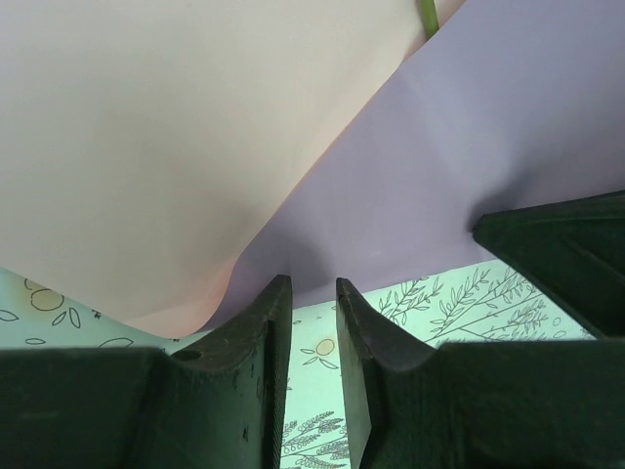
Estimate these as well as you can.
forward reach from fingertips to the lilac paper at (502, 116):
72 mm
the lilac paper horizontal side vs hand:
right
